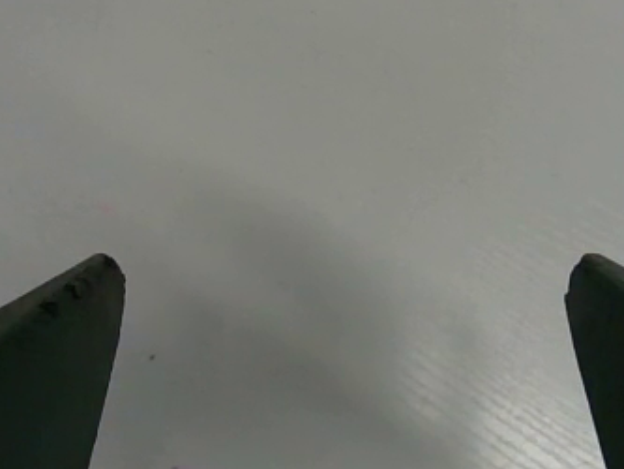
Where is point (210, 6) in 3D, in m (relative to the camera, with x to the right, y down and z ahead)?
(-0.045, -0.101, 0.321)

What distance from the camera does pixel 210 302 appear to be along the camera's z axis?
30.0 centimetres

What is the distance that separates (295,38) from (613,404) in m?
0.230

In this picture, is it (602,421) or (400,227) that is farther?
(400,227)

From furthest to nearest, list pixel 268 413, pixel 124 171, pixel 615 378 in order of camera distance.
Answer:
1. pixel 124 171
2. pixel 268 413
3. pixel 615 378

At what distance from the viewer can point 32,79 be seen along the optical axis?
1.056 feet

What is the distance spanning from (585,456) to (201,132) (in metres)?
0.198

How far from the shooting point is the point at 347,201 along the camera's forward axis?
30.2 centimetres

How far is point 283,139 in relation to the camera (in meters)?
0.308

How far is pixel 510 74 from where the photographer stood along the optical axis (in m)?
0.305

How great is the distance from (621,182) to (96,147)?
21.9 centimetres

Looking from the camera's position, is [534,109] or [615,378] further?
[534,109]

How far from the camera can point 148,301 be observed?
30.2cm

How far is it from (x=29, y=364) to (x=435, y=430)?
0.666ft

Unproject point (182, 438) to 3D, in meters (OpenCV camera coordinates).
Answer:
(-0.049, 0.077, 0.292)

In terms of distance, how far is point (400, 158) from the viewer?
0.303 m

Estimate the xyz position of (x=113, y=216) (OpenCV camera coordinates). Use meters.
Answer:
(-0.081, -0.008, 0.309)

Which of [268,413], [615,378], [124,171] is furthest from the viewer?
[124,171]

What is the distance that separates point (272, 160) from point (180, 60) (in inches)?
2.41

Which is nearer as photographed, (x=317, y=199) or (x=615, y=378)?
(x=615, y=378)

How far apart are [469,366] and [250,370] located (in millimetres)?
85

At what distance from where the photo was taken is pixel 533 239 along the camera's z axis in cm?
29.3

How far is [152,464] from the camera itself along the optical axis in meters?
0.291
